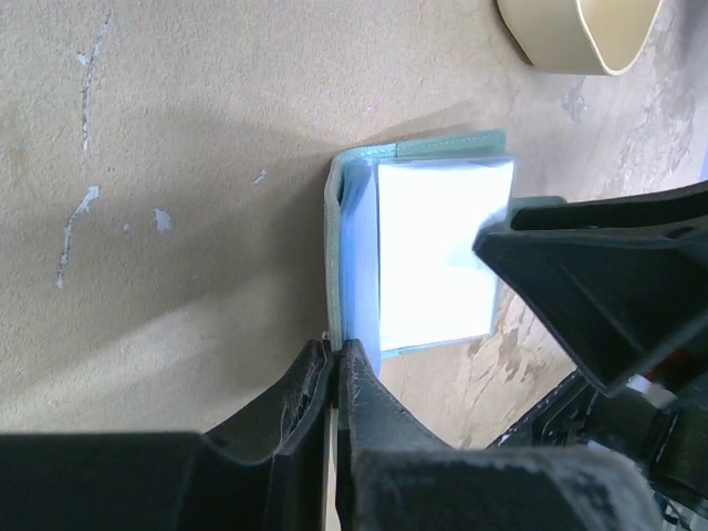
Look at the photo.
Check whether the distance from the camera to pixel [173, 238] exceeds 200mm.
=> No
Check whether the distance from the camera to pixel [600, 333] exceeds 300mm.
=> No
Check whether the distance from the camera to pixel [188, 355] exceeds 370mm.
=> No
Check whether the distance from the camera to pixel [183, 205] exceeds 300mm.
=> No
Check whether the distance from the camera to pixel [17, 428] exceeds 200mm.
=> No
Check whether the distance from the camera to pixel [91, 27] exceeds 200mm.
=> No
